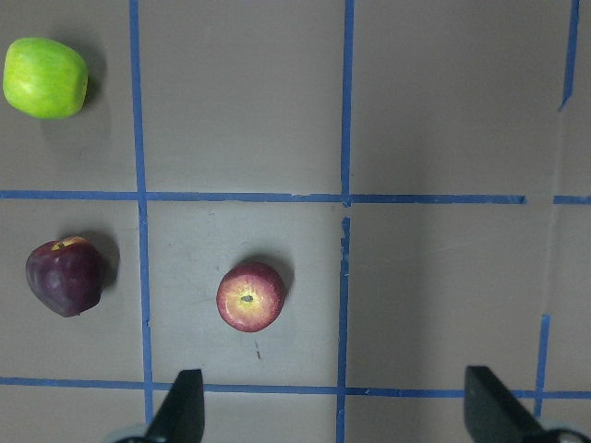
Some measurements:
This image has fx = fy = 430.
The side of the gripper that the green apple is on is the left.
According to the wrist camera, the green apple sits relative to the claw's center line at 17.7 cm up.
